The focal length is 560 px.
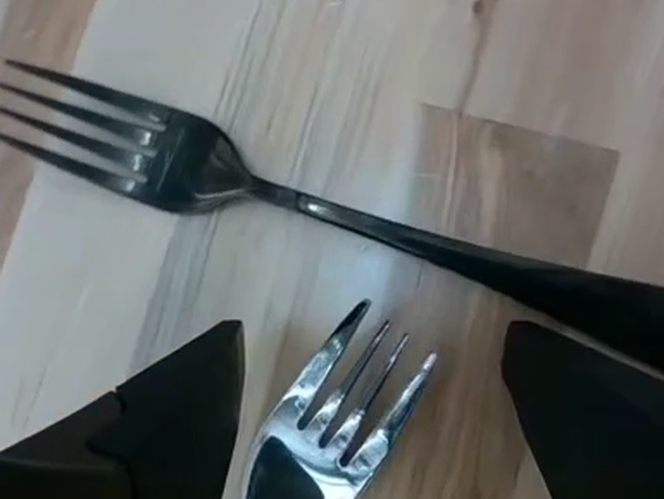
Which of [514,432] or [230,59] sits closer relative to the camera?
[514,432]

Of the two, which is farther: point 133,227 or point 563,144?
point 133,227

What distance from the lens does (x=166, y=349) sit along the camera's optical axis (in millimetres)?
121

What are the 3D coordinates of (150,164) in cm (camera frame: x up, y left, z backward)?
(1.9, 4.0, -12.2)

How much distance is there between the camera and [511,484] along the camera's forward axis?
0.102m

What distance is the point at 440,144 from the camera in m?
0.110

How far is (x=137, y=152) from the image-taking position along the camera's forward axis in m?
0.124

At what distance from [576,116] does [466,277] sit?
3.6cm

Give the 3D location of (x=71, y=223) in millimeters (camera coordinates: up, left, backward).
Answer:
(6, 61, -130)

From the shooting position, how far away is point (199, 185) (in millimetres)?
119

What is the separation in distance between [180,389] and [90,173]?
7.3 centimetres

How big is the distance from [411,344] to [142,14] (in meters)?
0.097

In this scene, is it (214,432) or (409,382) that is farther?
(409,382)

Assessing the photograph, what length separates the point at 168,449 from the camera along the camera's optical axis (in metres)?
0.068

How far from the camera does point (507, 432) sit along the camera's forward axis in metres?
0.102

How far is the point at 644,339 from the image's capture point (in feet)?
0.317

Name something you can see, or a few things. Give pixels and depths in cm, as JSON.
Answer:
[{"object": "all-silver fork", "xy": [337, 472], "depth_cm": 10.2}, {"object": "dark fork", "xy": [459, 252], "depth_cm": 10.5}]

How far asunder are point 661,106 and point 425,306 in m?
0.056
